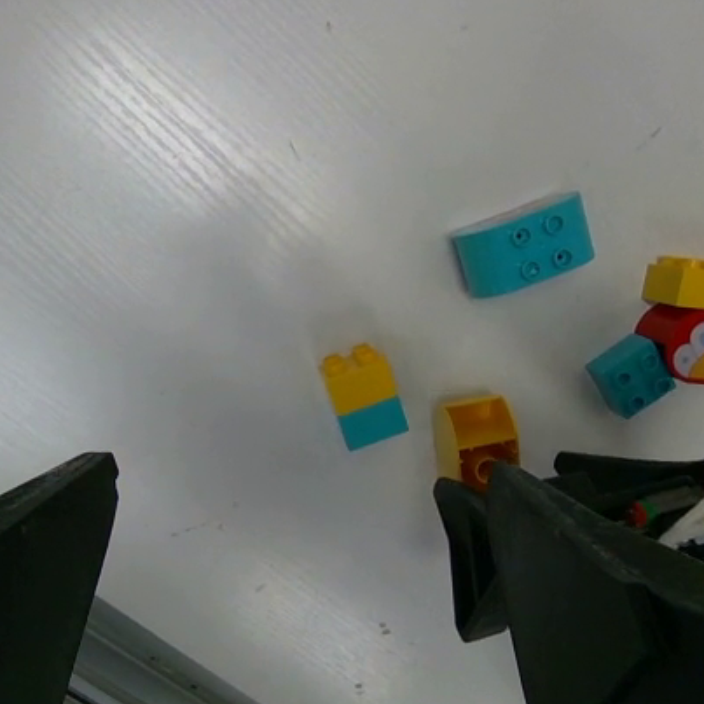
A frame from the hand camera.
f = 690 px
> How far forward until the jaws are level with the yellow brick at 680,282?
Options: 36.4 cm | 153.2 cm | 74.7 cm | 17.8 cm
17.8 cm
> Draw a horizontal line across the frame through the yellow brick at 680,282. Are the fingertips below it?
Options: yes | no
yes
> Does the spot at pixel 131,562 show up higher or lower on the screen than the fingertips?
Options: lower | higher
lower
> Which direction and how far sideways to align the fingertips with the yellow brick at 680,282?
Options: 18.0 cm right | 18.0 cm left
18.0 cm right
